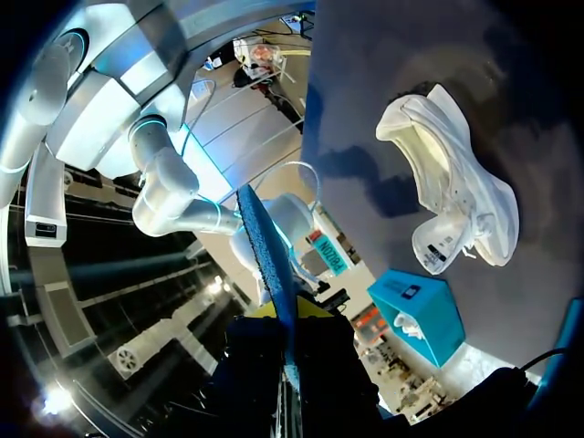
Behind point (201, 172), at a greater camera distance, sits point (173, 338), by 1.75m.
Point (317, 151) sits 0.66m from the camera.
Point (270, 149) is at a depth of 2.26m.
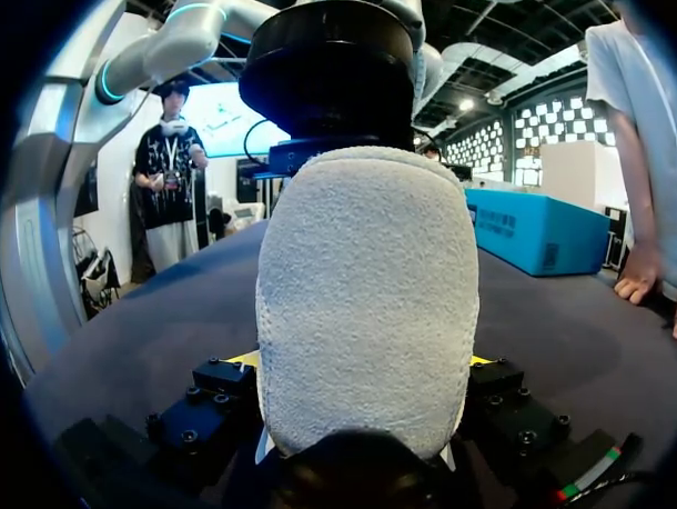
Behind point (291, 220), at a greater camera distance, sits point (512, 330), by 0.11m.
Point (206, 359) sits 0.15m from the camera.
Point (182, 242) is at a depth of 1.15m.
